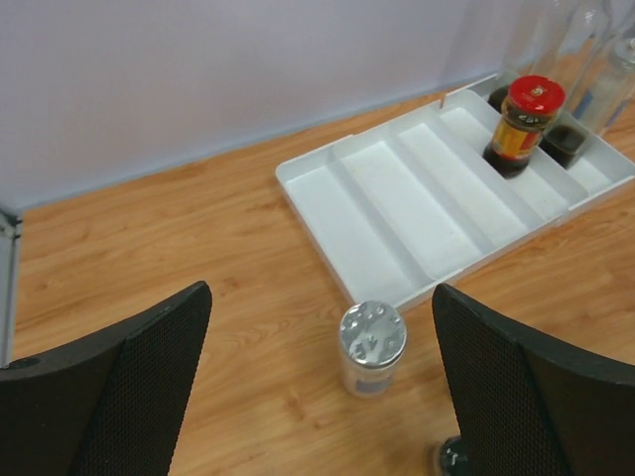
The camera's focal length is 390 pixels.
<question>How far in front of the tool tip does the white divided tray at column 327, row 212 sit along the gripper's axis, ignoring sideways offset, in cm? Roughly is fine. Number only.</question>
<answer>32</answer>
